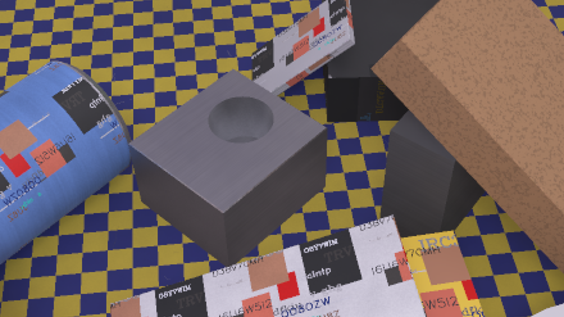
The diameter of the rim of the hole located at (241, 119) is 33 millimeters.
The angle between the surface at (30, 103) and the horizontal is 5 deg.
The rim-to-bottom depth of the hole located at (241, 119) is 29 millimeters.
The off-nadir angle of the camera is 43 deg.
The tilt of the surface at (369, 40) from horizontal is 0 deg.
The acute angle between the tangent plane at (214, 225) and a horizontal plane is 90 deg.
